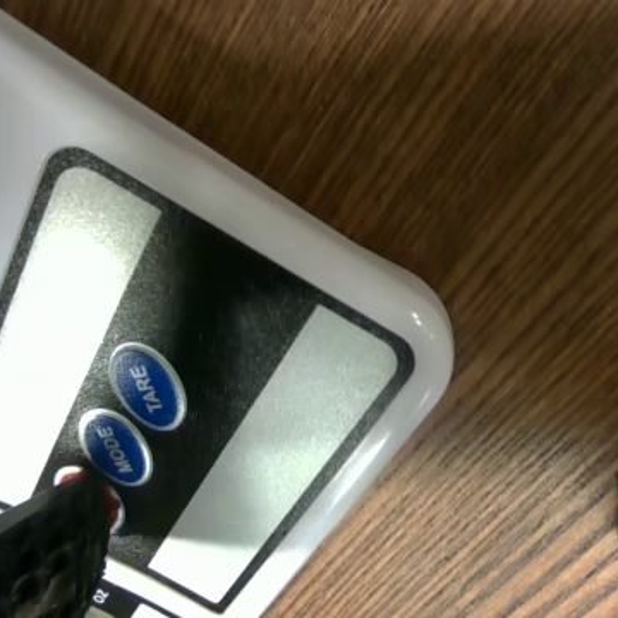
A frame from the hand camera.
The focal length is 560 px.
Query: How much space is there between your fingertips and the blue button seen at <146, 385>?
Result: Distance is 42 mm.
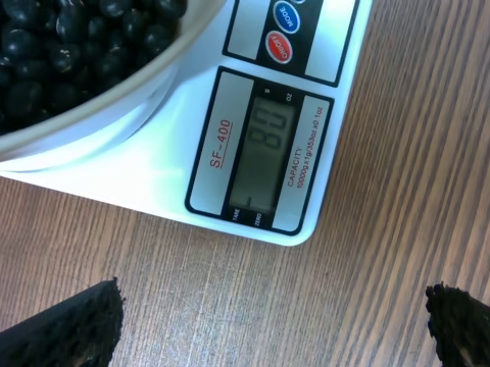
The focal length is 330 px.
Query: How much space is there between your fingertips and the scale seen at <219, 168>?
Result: Distance is 76 mm.
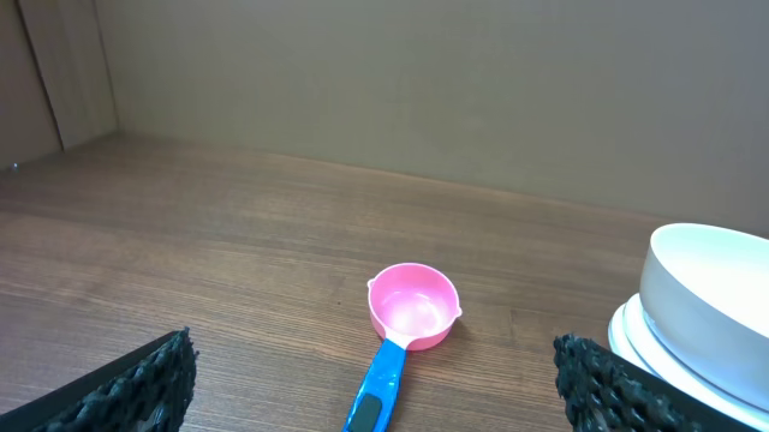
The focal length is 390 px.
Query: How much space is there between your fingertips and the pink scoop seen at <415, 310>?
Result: Distance is 263 mm.
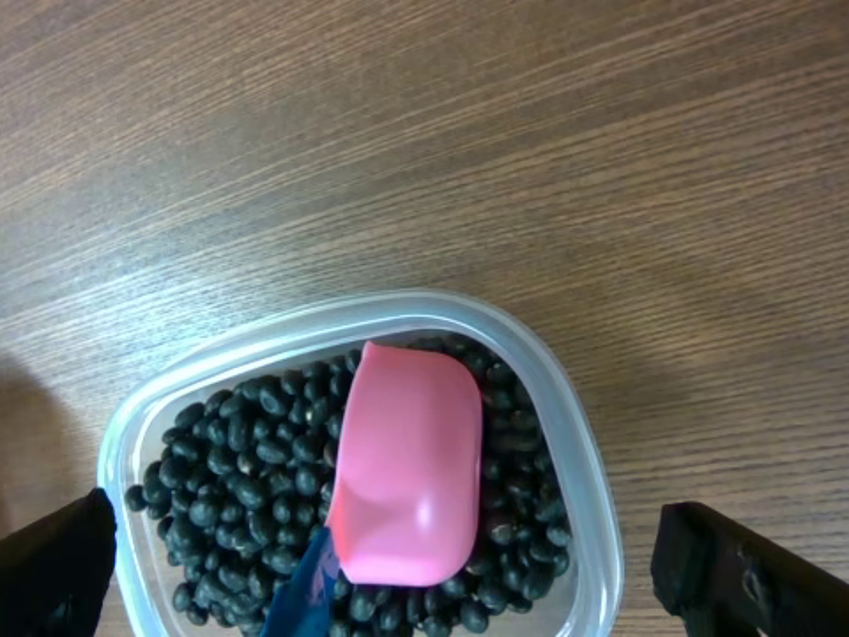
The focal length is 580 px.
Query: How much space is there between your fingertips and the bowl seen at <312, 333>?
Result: Distance is 87 mm.
